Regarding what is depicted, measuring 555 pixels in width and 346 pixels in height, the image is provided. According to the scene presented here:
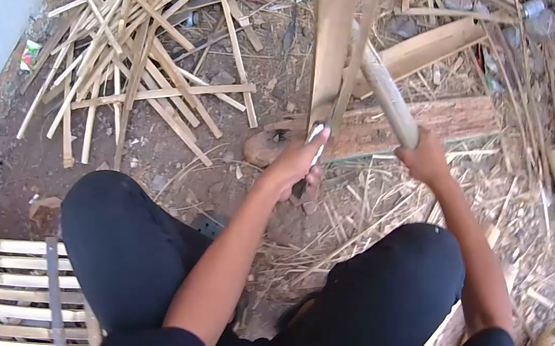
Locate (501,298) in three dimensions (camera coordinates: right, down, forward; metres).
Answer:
(0.288, 0.155, 0.313)

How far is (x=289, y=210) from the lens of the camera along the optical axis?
0.756 meters

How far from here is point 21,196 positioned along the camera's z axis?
715mm

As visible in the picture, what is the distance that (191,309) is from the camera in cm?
34.3

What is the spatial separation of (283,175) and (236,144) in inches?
13.59

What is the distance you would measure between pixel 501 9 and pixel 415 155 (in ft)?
2.878

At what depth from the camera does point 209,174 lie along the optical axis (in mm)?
769

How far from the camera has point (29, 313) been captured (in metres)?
0.566

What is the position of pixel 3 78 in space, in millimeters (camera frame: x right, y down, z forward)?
(-870, -313, 721)

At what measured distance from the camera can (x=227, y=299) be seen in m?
0.373

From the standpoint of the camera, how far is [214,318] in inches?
13.86

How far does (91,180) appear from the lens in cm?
31.7

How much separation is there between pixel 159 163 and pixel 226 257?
0.468 meters

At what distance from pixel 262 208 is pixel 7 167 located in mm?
871

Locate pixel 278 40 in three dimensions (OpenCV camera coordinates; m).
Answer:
(0.008, -0.359, 0.824)

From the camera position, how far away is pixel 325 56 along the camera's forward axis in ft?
1.397

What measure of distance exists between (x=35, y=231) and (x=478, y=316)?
1.021 metres
